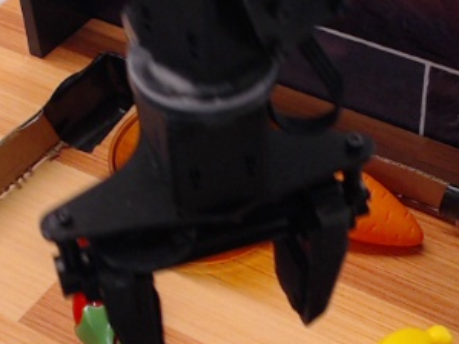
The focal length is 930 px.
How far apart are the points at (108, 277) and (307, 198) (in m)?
0.07
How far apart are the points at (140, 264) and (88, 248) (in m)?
0.02
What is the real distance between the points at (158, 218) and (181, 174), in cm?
1.8
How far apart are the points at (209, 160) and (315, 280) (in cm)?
7.0
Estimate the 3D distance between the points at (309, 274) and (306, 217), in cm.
2.1
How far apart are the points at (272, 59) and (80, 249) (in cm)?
8.7
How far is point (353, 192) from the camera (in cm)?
30.2
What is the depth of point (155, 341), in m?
0.30
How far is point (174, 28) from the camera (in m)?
0.23
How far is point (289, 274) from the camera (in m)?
0.33
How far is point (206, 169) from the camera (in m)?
0.26
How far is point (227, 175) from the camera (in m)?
0.26
